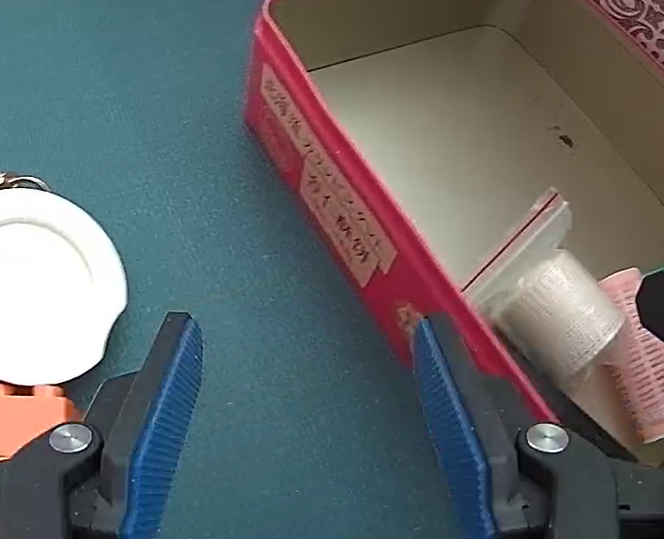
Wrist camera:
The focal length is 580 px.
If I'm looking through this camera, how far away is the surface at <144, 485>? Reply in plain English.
7.7 centimeters from the camera.
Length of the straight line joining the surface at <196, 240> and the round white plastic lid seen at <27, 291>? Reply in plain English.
Roughly 7.1 centimeters.
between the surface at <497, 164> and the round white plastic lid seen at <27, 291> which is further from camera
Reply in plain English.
The surface at <497, 164> is farther.
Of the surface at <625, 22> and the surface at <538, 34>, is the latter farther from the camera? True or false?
true
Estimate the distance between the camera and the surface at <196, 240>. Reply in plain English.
The camera is 21.9 centimeters from the surface at <196, 240>.
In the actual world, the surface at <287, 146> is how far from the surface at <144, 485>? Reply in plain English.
I get 16.5 centimeters.
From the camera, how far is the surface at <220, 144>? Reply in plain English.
The surface at <220, 144> sits about 24.2 centimeters away.
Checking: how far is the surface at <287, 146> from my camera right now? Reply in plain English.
Approximately 22.1 centimeters.
